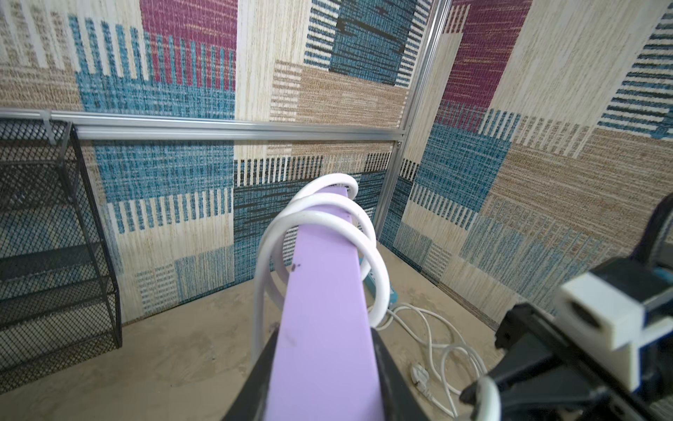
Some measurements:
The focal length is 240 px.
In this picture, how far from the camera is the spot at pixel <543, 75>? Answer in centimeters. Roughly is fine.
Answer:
~51 cm
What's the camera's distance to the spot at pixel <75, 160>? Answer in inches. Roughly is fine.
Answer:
~12 in
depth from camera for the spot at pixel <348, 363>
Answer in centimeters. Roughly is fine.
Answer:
~8 cm
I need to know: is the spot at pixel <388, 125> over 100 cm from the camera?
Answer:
No
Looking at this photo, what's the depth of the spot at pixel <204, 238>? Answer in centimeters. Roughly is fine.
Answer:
~52 cm
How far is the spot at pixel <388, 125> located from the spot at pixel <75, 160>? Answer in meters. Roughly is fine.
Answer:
~0.70 m
